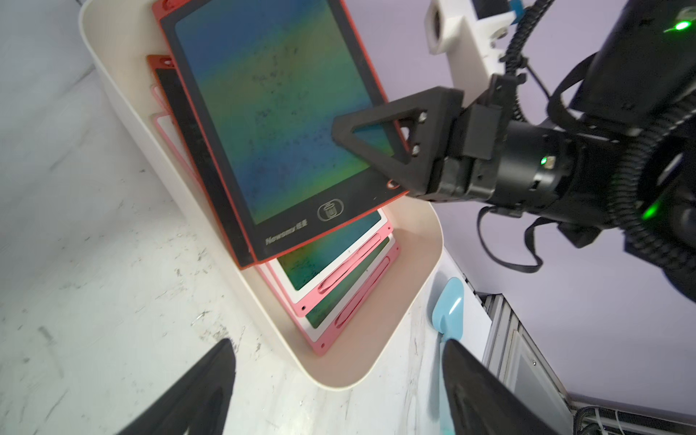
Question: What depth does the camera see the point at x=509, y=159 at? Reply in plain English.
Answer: From where the picture was taken, the point at x=509, y=159 is about 153 mm away.

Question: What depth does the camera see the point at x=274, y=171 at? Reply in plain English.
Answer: From where the picture was taken, the point at x=274, y=171 is about 189 mm away.

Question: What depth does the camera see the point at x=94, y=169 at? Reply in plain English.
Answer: From where the picture was taken, the point at x=94, y=169 is about 211 mm away.

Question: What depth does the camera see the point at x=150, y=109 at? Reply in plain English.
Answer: From where the picture was taken, the point at x=150, y=109 is about 248 mm away.

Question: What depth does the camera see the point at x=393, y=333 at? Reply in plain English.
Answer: From where the picture was taken, the point at x=393, y=333 is about 238 mm away.

